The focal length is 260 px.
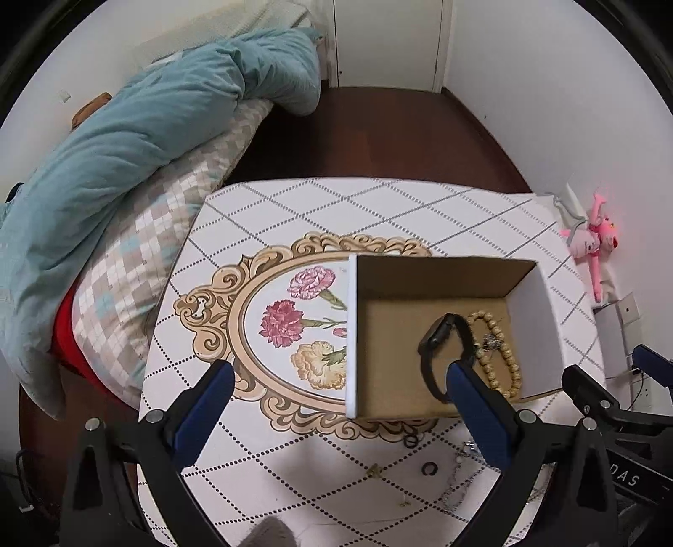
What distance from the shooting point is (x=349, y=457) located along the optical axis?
0.183m

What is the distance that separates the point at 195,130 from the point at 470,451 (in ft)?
1.912

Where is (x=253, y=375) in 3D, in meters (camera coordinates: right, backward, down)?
(-0.079, -0.219, 0.083)

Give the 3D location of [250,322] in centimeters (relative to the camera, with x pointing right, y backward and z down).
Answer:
(-8.8, -24.5, 3.6)

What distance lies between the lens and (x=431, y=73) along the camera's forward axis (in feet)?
4.749

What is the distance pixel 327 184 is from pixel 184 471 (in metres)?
0.387

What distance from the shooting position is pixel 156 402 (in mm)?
201

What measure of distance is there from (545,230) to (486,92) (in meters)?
1.406

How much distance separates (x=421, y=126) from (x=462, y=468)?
159.7 centimetres

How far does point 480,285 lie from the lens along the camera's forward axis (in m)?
0.224

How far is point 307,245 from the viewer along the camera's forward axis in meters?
0.288

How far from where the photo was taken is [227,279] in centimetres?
27.0

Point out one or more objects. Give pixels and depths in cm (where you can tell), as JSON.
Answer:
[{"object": "teal duvet", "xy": [147, 126], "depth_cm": 24.8}, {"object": "tan bead bracelet", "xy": [501, 354]}, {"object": "open cardboard box", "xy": [441, 277], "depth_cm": 21.5}, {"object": "floral medallion", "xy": [294, 319], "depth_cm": 24.5}, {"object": "black smartwatch", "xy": [438, 341], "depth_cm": 19.7}]

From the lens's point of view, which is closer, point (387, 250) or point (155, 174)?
point (387, 250)

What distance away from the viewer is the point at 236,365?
224mm

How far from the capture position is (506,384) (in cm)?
20.0

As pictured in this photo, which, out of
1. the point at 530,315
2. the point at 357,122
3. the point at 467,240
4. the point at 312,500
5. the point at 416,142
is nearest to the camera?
the point at 312,500

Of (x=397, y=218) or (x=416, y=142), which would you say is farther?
(x=416, y=142)
